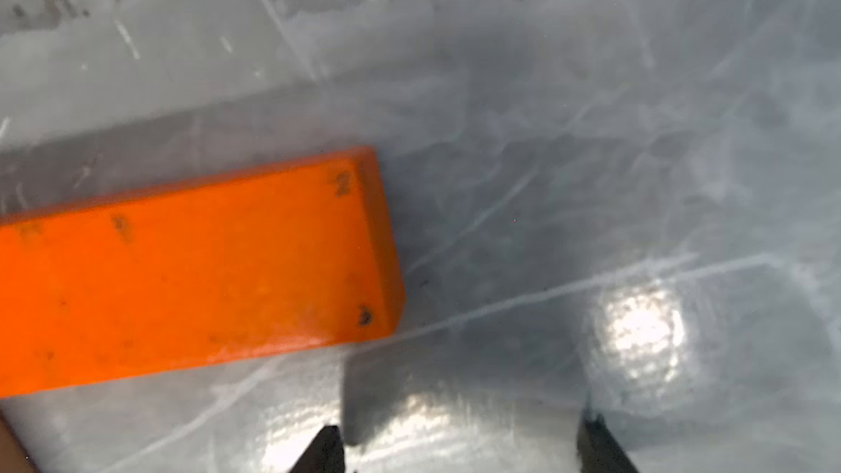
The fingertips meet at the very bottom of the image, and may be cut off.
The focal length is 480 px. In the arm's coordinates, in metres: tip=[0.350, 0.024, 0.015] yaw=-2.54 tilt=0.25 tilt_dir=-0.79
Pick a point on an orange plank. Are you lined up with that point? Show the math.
Orange plank: at (245, 265)
Where the gripper would land: (469, 432)
Error right in the picture ≈ -0.037 m
Error up in the picture ≈ 0.040 m
Picture right, in the arm's axes = (cos(yaw), sin(yaw)) = (cos(-2.54), sin(-2.54)) = (-0.824, -0.566)
Picture up, in the arm's axes = (-sin(yaw), cos(yaw)) = (0.566, -0.824)
Move = error right × picture right + error up × picture up = -0.037 × (-0.824, -0.566) + 0.040 × (0.566, -0.824) = (0.053, -0.012) m
New position = tip + move = (0.350, 0.024) + (0.053, -0.012) = (0.403, 0.012) m
Distance to move = √(0.053² + (-0.012)²) = 0.054 m
Lined up (within 0.02 m)? 0.054 ≥ 0.02, so no
